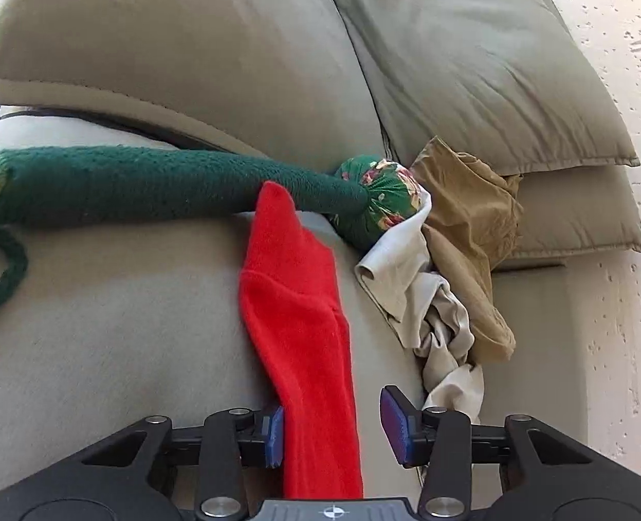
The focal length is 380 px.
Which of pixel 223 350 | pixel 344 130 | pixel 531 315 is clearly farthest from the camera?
pixel 531 315

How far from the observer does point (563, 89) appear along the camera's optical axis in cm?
43.3

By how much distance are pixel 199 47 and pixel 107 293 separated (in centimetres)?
13.6

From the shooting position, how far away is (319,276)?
0.652ft

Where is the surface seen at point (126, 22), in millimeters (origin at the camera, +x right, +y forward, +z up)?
(-88, 132, 110)

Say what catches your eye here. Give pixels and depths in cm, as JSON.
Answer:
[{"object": "tan garment", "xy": [469, 230], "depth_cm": 42.1}, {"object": "green knitted tube", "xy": [135, 189], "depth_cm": 11.4}]

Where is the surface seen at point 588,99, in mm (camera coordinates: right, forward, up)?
(402, 440, 263)

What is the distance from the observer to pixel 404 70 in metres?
0.417

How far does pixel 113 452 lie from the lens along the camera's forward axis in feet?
0.252

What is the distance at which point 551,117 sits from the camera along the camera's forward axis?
433mm

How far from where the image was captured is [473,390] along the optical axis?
372 millimetres

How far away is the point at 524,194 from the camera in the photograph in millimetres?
510

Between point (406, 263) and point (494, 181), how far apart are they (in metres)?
0.192

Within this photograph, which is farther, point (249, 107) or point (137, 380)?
point (249, 107)

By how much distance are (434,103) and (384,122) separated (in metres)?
0.065

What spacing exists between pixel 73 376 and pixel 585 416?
735 mm

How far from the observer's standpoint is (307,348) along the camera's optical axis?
173 millimetres

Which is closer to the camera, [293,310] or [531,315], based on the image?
[293,310]
